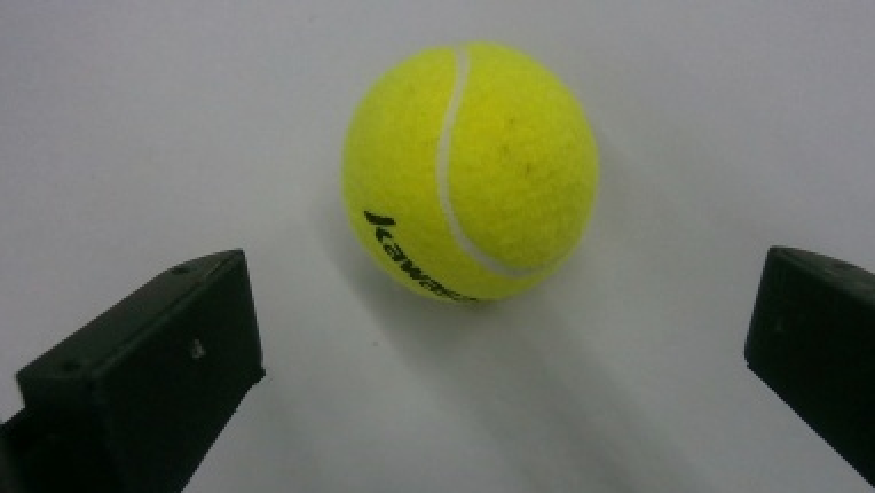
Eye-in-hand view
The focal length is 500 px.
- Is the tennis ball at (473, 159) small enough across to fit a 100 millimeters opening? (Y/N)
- Y
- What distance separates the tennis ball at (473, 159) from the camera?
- approx. 0.104 meters
